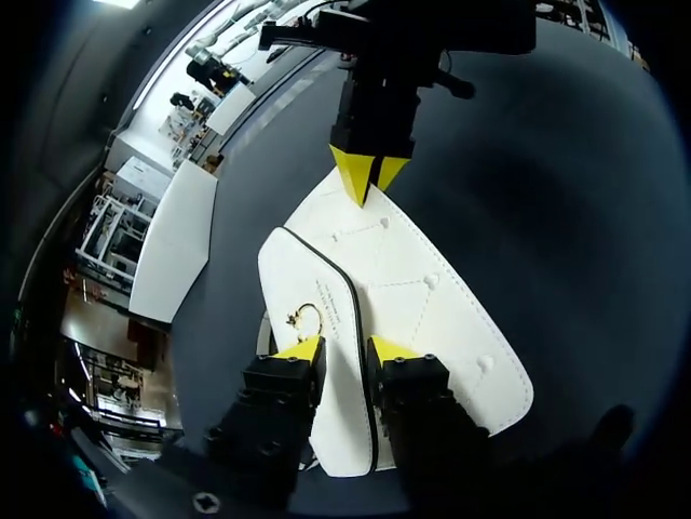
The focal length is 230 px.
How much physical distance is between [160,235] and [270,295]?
360 mm

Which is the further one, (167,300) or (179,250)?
(167,300)

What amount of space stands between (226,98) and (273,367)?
1542 millimetres

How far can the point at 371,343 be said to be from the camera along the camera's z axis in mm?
106

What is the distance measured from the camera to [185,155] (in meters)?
3.87

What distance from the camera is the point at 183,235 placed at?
0.40 meters

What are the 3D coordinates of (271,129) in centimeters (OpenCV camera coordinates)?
(-19.6, -34.2, 51.8)

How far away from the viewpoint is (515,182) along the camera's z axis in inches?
5.62

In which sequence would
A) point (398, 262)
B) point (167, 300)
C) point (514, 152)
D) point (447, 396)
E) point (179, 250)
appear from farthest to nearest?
1. point (167, 300)
2. point (179, 250)
3. point (514, 152)
4. point (398, 262)
5. point (447, 396)

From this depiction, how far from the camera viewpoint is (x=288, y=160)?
1.216 feet

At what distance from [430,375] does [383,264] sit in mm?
69

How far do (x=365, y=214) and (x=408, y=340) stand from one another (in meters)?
0.08

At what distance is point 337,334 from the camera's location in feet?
0.41

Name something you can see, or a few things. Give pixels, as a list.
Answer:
- small gold ring clasp (308, 316)

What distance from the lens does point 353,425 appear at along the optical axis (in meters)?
0.11

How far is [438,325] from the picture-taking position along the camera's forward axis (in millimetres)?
98

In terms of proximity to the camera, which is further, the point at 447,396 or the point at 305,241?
the point at 305,241

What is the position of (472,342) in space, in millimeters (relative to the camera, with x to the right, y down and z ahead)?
(56, 37, 84)
